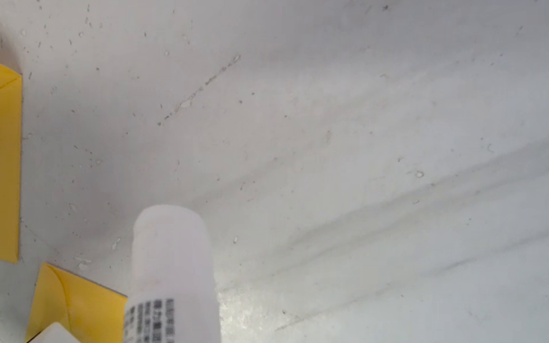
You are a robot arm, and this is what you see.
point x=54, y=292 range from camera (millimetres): 221
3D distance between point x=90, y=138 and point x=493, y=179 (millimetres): 211
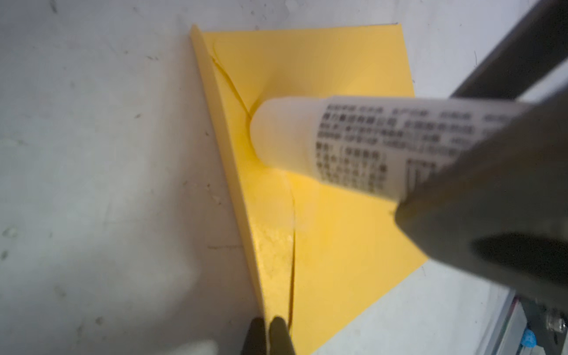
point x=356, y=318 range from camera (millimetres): 127
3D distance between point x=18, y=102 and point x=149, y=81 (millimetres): 30
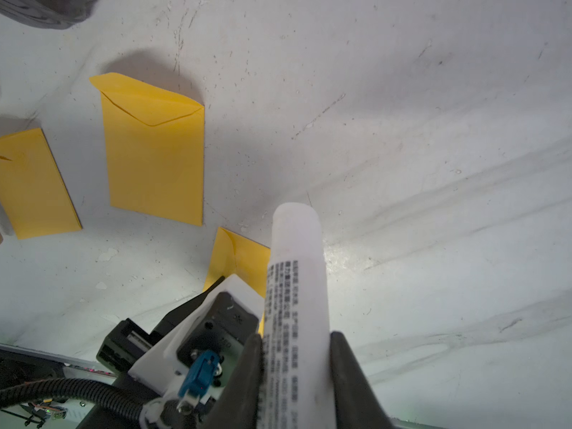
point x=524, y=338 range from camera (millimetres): 214
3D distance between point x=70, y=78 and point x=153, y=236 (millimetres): 164
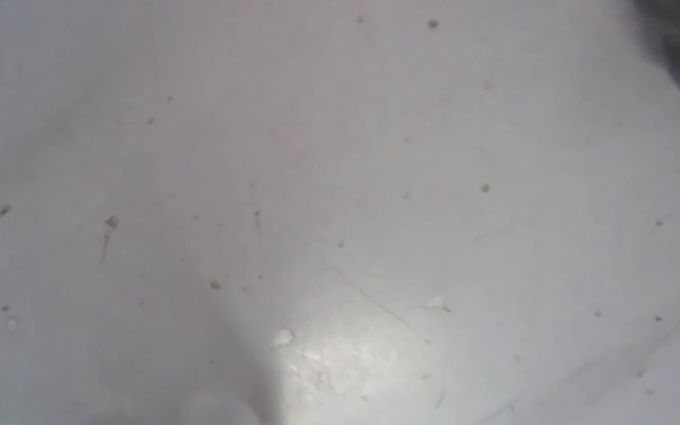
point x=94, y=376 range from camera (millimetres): 85
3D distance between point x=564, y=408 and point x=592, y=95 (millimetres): 68
